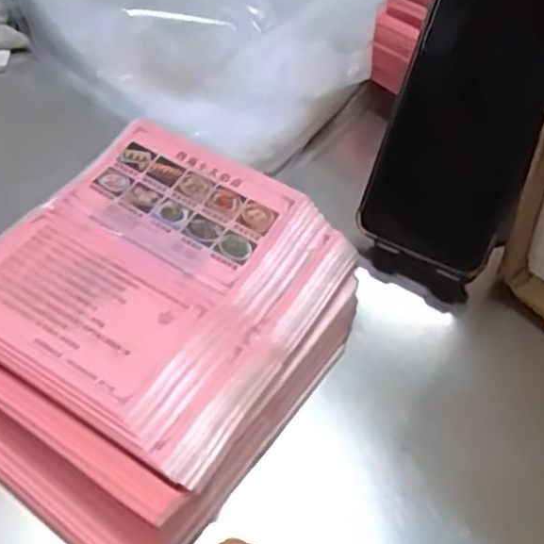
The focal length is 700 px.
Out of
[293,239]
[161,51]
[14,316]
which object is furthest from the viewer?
[161,51]

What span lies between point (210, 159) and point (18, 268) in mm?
125

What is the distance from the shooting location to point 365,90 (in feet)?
1.652

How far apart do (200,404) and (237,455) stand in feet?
0.100

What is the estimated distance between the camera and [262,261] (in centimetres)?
37.1

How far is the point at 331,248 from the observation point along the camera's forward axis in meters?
0.380

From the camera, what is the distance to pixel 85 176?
39.6 cm

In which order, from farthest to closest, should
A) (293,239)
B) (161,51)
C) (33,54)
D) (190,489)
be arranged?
(33,54)
(161,51)
(293,239)
(190,489)

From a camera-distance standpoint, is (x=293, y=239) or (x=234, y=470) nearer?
(x=234, y=470)

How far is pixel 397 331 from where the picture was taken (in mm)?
447

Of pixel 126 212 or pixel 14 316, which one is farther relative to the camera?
pixel 126 212

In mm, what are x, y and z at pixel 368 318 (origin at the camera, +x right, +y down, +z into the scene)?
(60, 29, 445)

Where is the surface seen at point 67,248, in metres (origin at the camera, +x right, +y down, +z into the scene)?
(-0.107, -0.012, 0.362)

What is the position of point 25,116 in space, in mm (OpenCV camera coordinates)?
(-208, -131, 579)

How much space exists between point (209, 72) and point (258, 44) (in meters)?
0.051

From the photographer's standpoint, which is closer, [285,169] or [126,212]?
[126,212]

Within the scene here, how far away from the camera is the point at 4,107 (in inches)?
21.97

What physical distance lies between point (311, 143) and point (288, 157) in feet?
0.075

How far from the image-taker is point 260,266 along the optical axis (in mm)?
369

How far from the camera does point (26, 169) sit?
625mm

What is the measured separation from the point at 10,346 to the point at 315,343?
149 mm

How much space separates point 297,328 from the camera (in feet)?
1.176

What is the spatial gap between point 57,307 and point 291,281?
11.9 cm
